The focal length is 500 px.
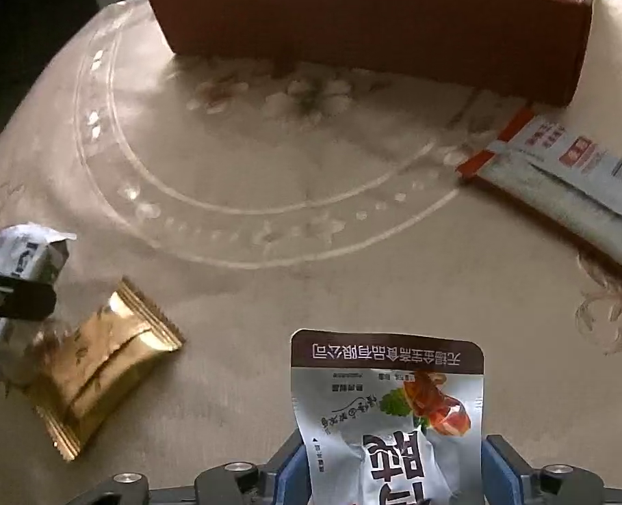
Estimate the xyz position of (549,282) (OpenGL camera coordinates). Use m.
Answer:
(0.098, -0.011, -0.196)

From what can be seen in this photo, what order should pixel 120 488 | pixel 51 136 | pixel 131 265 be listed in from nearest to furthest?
pixel 120 488 < pixel 131 265 < pixel 51 136

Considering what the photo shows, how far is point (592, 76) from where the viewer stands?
10.25 inches

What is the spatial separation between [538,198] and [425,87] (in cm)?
10.4

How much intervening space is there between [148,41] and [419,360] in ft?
1.21

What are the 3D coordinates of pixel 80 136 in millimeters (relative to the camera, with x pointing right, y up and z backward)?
(-166, 86, -333)

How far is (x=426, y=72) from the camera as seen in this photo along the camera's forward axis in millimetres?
277

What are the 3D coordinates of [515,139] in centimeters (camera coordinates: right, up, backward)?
(9.8, 5.9, -23.5)

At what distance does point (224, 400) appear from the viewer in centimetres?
20.0

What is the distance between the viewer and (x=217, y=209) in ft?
0.85

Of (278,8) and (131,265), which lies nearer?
(131,265)

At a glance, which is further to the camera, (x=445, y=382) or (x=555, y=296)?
(x=555, y=296)

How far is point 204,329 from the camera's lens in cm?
22.0

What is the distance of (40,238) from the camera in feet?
0.75

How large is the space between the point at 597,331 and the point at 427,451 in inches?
4.01

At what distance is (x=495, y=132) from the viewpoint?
0.25 metres

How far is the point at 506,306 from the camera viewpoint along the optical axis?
195 millimetres

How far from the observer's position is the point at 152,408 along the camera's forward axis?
20.5 cm

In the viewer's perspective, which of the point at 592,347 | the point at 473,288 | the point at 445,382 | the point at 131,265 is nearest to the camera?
the point at 445,382

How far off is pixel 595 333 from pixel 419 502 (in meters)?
0.11

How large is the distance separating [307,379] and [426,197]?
13.0 cm

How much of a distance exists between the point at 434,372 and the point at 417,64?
20.1cm

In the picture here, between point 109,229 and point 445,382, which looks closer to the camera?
point 445,382
